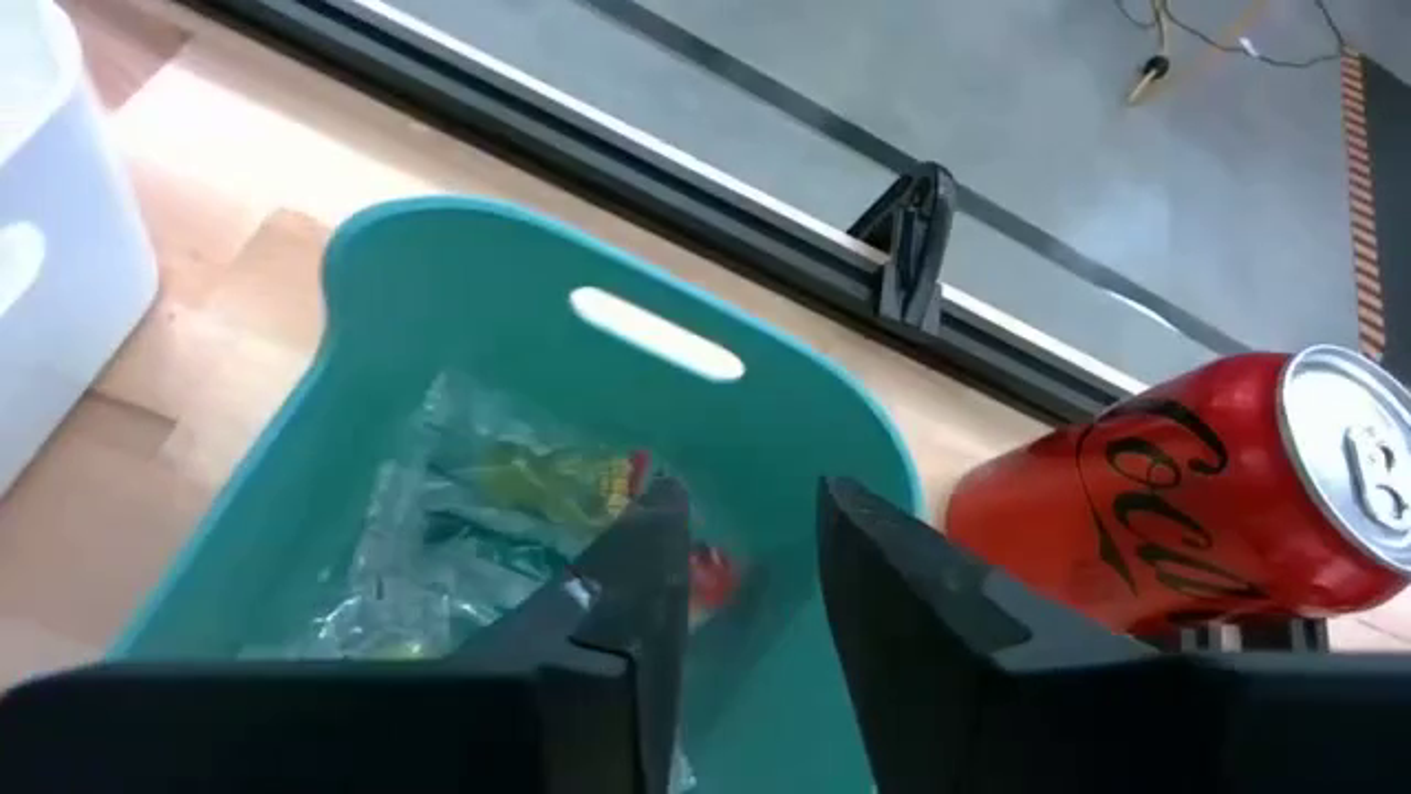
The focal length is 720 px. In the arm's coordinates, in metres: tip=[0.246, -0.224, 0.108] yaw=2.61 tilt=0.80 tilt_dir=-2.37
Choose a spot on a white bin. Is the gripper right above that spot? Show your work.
White bin: pixel (76, 252)
Going straight down, the gripper lands at: (626, 606)
Offset right in the image ≈ -0.139 m
Offset up in the image ≈ 0.065 m
Image right, in the arm's axes = (cos(yaw), sin(yaw)) = (cos(2.61), sin(2.61)) = (-0.862, 0.507)
Image up, in the arm's axes = (-sin(yaw), cos(yaw)) = (-0.507, -0.862)
Move = offset right × image right + offset up × image up = -0.139 × (-0.862, 0.507) + 0.065 × (-0.507, -0.862) = (0.087, -0.127) m
Goal = tip + move = (0.246, -0.224) + (0.087, -0.127) = (0.333, -0.351) m
Distance to move = √(0.087² + (-0.127)²) = 0.154 m
Lined up (within 0.02 m)? 0.154 ≥ 0.02, so no
